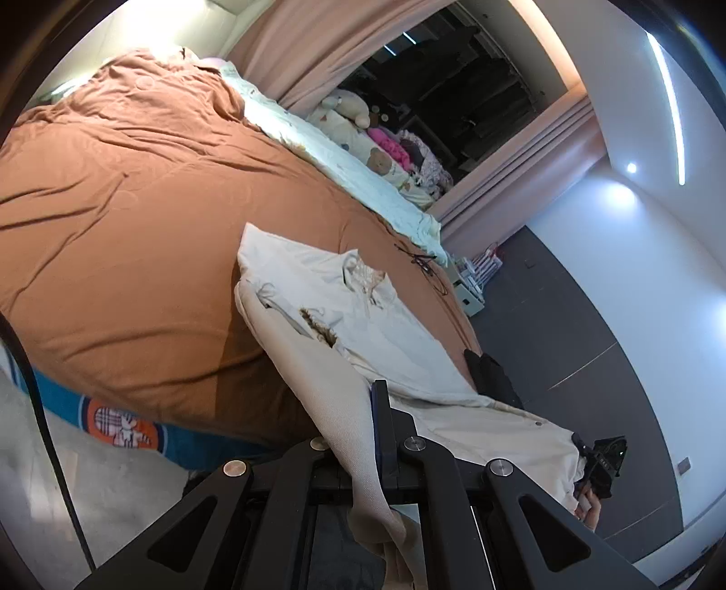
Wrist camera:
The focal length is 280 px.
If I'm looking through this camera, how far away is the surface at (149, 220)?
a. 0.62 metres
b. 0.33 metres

b. 0.33 metres

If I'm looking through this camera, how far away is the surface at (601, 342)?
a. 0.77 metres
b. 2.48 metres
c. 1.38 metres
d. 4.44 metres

c. 1.38 metres

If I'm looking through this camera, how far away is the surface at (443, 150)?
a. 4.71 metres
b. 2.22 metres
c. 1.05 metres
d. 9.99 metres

b. 2.22 metres

